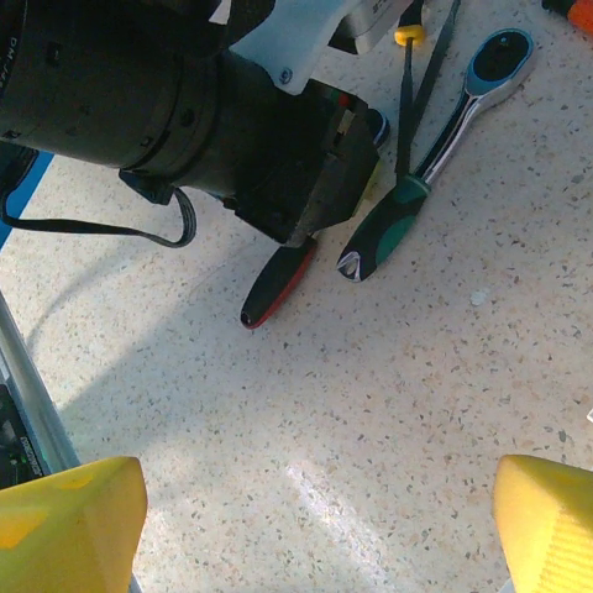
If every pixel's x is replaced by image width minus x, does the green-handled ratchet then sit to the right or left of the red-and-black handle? Left
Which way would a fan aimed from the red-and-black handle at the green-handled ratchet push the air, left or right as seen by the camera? Right
